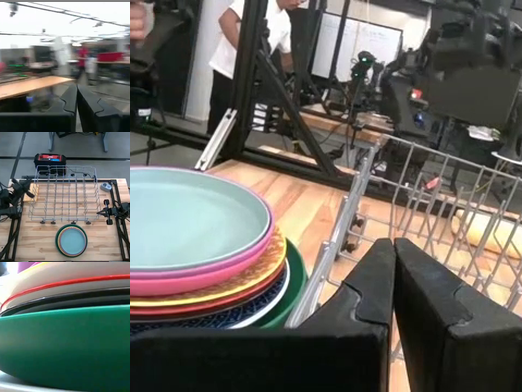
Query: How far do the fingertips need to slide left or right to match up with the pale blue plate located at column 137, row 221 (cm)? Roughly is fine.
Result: Approximately 22 cm left.
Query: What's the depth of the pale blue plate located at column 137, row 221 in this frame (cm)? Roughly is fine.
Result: That's 31 cm.
